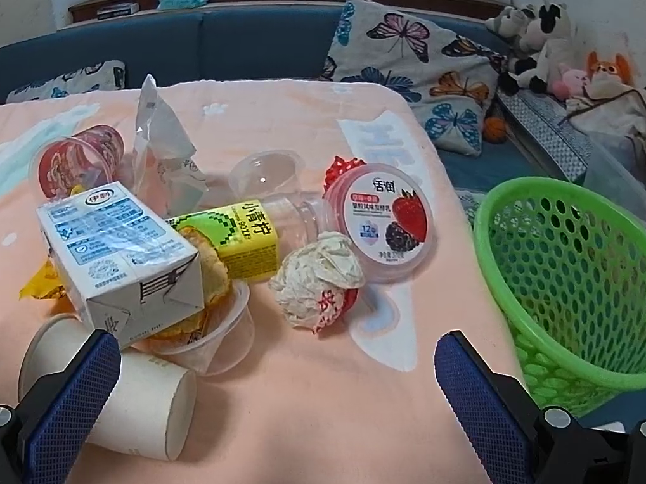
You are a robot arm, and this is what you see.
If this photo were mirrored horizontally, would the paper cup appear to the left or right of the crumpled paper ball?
Right
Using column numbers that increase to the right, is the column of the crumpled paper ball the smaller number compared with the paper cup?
No
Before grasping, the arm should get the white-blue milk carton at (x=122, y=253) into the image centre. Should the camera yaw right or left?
Left
